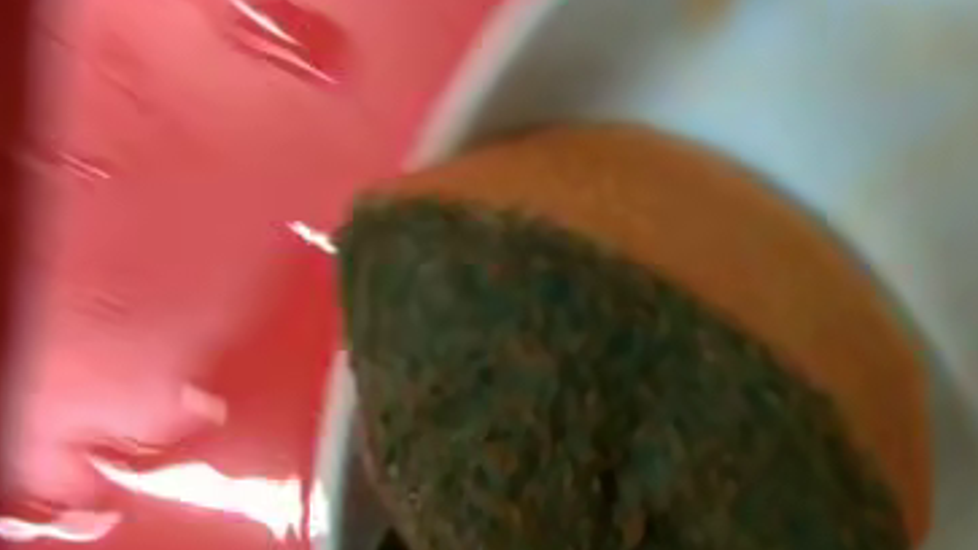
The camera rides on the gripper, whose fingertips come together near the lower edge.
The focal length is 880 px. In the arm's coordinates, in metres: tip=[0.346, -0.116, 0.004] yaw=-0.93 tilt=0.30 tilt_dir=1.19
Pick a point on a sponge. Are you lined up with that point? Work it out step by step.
Sponge: pixel (618, 419)
Spot straight below the gripper: (487, 501)
Error right in the image ≈ 0.015 m
Error up in the image ≈ 0.024 m
Image right, in the arm's axes = (cos(yaw), sin(yaw)) = (cos(-0.93), sin(-0.93)) = (0.598, -0.802)
Image up, in the arm's axes = (-sin(yaw), cos(yaw)) = (0.802, 0.598)
Move = error right × image right + error up × image up = 0.015 × (0.598, -0.802) + 0.024 × (0.802, 0.598) = (0.028, 0.002) m
New position = tip + move = (0.346, -0.116) + (0.028, 0.002) = (0.374, -0.114) m
Length of the move = √(0.028² + 0.002²) = 0.028 m
Lined up (within 0.02 m)? 0.028 ≥ 0.02, so no
